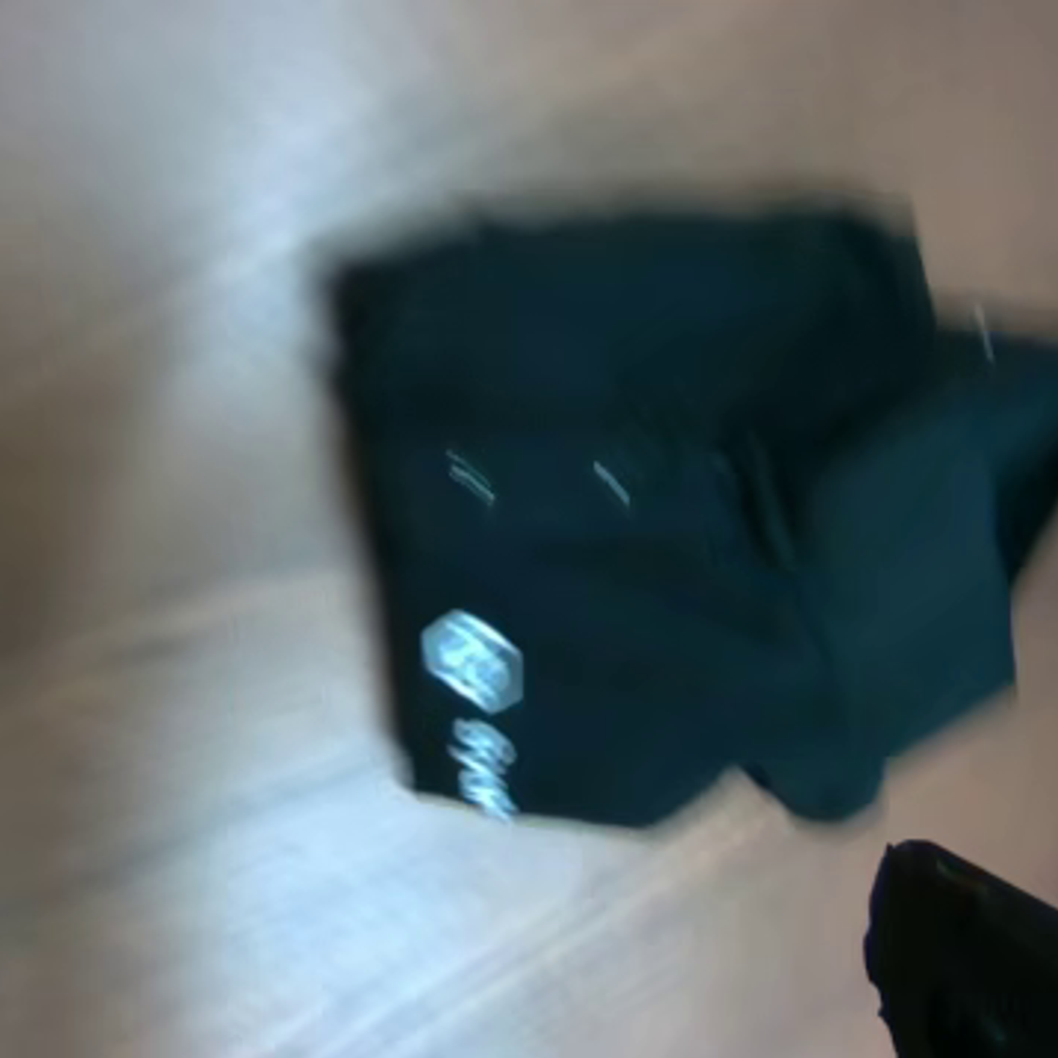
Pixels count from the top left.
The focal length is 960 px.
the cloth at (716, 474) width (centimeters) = 18.2
